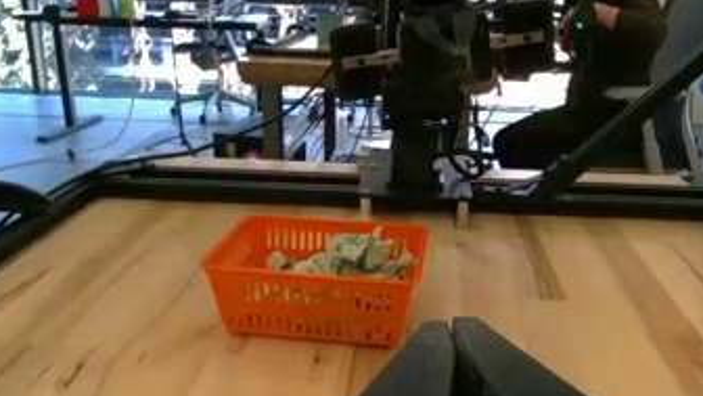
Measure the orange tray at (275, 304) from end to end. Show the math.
Actual size ≈ 14.5 cm
Opposite edges: (203, 269), (415, 287)
Apparent size = sqrt((415 - 203)^2 + (287 - 269)^2) = 213 px
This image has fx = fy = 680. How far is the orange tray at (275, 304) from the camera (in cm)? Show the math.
Distance from the camera = focal length * actual size / apparent size = 680 * 14.5 / 213 = 46.3 cm
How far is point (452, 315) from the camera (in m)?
0.52
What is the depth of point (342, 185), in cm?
80.0
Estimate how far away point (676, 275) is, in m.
0.60
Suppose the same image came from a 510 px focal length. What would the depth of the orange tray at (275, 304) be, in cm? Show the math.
Distance from the camera = focal length * actual size / apparent size = 510 * 14.5 / 213 = 34.7 cm
